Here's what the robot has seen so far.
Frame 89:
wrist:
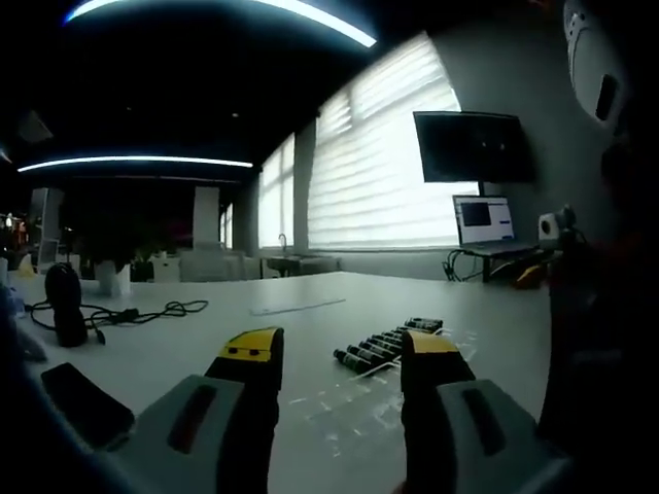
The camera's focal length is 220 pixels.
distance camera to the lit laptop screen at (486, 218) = 0.84 m
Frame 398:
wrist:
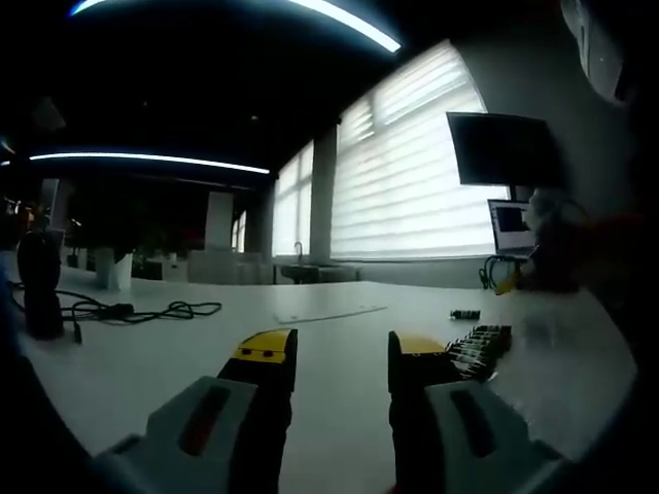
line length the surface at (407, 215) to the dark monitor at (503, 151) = 0.94 m
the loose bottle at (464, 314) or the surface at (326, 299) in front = The loose bottle at (464, 314)
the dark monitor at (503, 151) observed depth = 0.70 m
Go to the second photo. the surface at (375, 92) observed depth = 1.99 m
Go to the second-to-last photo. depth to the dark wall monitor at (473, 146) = 0.79 m
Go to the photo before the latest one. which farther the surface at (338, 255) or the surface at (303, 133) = The surface at (303, 133)
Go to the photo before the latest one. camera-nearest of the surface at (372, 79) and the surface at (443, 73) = The surface at (443, 73)
